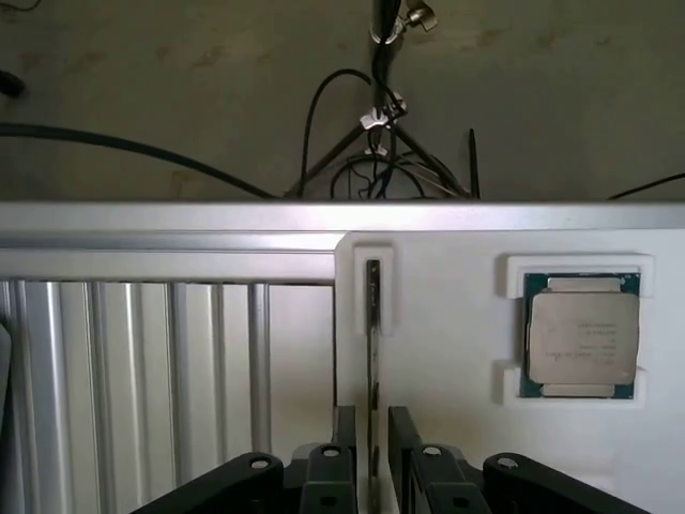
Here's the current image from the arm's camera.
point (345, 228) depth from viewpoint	19.0cm
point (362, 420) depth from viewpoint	19.4cm
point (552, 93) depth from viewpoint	98.1cm
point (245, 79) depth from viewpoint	103.0cm
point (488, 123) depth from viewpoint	99.0cm
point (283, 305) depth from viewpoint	19.7cm
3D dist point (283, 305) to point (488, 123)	94.4cm
